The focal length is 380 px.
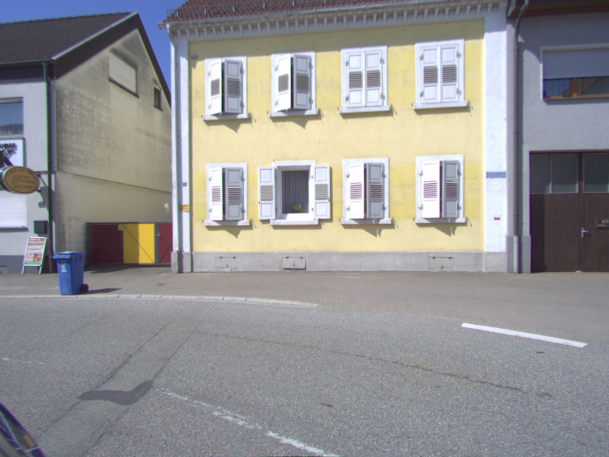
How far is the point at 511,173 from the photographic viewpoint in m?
10.1

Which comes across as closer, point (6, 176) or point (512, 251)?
point (512, 251)

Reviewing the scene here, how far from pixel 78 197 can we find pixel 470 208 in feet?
40.8

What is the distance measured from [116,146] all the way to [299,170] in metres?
8.33

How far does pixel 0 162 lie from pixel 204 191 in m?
6.61

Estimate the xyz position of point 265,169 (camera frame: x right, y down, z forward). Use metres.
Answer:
(-1.15, -1.68, 11.10)

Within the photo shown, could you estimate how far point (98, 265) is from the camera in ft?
43.1

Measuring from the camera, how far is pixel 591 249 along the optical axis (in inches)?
399

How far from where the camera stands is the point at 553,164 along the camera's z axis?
10.3 meters

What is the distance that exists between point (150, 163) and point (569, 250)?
16376mm

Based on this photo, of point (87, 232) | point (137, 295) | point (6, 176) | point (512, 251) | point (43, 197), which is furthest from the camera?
point (87, 232)

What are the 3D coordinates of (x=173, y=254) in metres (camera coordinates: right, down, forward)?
(-4.09, 0.79, 11.85)

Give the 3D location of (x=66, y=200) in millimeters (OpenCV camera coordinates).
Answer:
(-7762, -903, 12337)

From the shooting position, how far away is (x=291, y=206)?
11.7 meters

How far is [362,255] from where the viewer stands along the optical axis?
35.2 feet

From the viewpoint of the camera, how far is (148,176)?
1734 cm

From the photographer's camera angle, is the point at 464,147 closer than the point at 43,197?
Yes

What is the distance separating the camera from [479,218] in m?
10.3

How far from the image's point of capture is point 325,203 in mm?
10809

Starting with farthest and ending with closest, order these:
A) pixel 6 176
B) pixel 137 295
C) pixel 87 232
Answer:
pixel 87 232
pixel 6 176
pixel 137 295

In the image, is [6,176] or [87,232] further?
[87,232]

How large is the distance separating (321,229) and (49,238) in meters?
8.57

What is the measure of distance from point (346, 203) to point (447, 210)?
273cm
